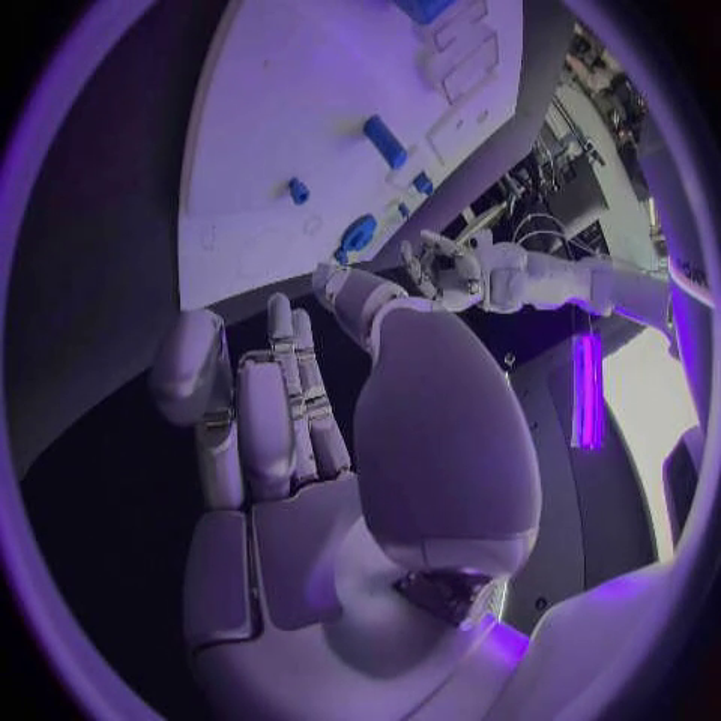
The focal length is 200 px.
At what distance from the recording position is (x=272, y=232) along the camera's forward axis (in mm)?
174

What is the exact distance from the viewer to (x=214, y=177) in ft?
0.29

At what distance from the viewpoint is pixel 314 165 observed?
13.8 cm

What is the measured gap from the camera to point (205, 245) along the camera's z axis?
4.94 inches

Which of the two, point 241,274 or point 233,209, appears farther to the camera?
point 241,274

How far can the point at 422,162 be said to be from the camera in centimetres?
21.1

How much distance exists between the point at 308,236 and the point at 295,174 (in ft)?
0.29

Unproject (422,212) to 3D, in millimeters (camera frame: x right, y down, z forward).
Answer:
(155, -268, 398)

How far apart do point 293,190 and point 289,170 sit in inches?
0.69

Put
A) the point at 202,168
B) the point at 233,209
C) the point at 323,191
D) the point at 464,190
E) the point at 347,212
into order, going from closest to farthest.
the point at 202,168 → the point at 233,209 → the point at 323,191 → the point at 347,212 → the point at 464,190

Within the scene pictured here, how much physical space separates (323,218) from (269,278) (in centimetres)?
9.3

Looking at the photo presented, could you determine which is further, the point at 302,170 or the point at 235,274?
the point at 235,274

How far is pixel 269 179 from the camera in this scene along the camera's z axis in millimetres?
122

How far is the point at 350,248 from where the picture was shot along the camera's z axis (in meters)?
0.30

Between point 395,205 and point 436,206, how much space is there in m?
0.21

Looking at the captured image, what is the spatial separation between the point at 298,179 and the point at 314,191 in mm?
27

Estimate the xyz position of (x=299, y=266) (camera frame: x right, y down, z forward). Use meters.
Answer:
(-0.078, -0.107, 0.271)

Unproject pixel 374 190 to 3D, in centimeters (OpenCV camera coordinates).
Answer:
(2.6, -17.2, 22.0)

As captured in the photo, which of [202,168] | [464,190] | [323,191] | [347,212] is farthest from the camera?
[464,190]

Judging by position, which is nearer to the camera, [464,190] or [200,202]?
[200,202]

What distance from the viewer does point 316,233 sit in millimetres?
228

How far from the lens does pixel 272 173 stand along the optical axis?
11.9 centimetres

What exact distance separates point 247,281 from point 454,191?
1.578 feet
